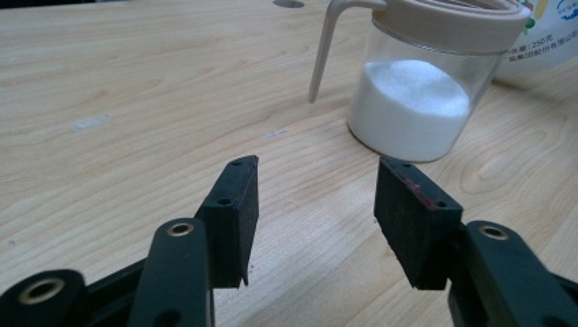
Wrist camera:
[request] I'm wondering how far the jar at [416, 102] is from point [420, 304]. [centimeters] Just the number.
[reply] 10.8
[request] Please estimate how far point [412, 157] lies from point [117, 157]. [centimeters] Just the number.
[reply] 18.6
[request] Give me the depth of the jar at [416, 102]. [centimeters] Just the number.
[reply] 17.2
